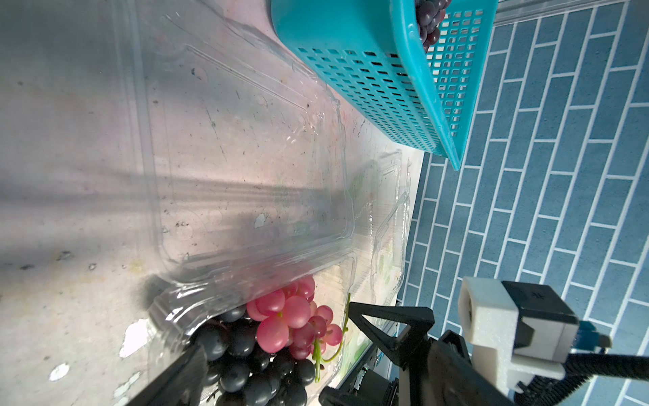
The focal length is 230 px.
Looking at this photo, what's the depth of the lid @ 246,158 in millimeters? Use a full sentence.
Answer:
The camera's distance to the lid @ 246,158 comes out to 164 millimetres.
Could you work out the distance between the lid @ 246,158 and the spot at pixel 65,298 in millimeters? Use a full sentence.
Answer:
The real-world distance between the lid @ 246,158 and the spot at pixel 65,298 is approximately 115 millimetres.
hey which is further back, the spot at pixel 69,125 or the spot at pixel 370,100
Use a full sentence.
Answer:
Between the spot at pixel 370,100 and the spot at pixel 69,125, the one that lies farther from the camera is the spot at pixel 370,100.
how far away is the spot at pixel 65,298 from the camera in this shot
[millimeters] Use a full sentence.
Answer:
In camera coordinates, the spot at pixel 65,298 has a depth of 103 millimetres.
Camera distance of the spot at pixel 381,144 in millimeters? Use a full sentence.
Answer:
The spot at pixel 381,144 is at a depth of 355 millimetres.
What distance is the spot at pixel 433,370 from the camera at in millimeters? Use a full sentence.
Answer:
In this image, the depth of the spot at pixel 433,370 is roughly 87 millimetres.
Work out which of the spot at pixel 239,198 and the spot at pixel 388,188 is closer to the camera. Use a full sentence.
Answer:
The nearer to the camera, of the spot at pixel 239,198 and the spot at pixel 388,188, is the spot at pixel 239,198.
